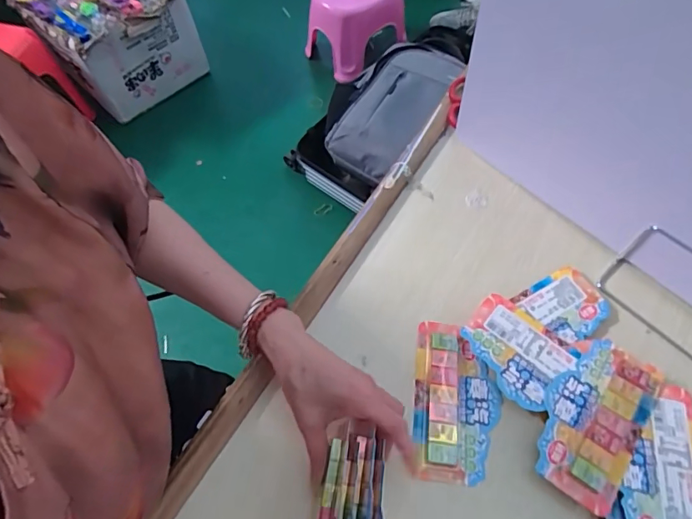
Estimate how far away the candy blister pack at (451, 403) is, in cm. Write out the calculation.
Edges: (455, 326), (448, 482)
True span ≈ 14.8 cm
Apparent span = sqrt((455 - 448)^2 + (482 - 326)^2) = 156 px
Focal length ≈ 470 px
Depth = focal length * true span / apparent span = 470 * 14.8 / 156 = 44.6 cm
